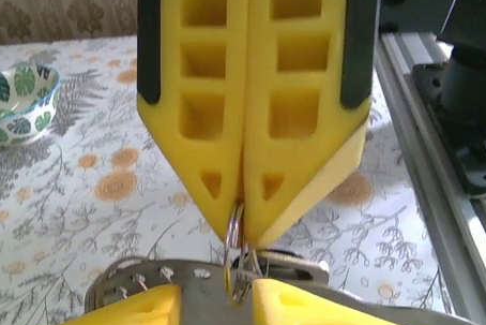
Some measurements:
Compute the distance along the gripper's forward axis from the finger tips to the aluminium rail @ (442,179). Round it.
22 cm.
Is the aluminium rail @ (442,179) located on the left relative to the gripper in this image?
Nope.
